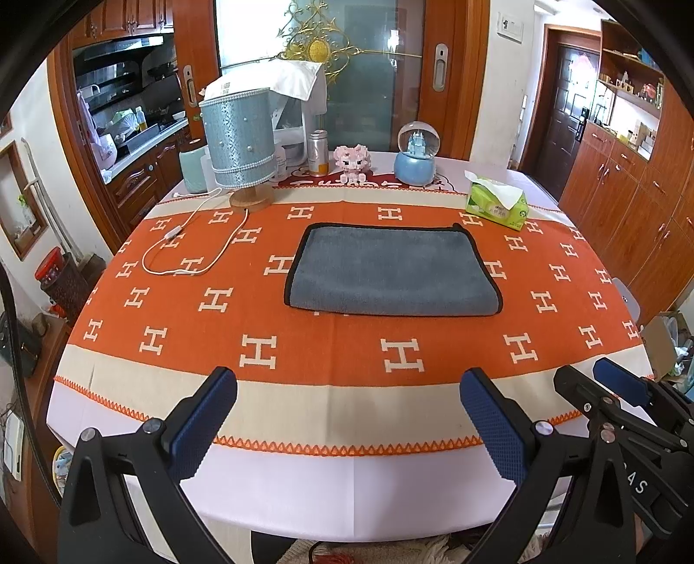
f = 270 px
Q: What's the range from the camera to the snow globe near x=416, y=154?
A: 54.0 centimetres
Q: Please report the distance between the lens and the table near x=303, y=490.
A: 20.9 centimetres
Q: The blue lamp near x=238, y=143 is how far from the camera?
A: 38.7 centimetres
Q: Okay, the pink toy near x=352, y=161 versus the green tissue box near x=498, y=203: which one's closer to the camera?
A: The green tissue box
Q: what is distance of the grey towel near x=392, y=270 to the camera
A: 38.2 centimetres
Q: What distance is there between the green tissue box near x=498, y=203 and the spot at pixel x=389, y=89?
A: 50.3 centimetres
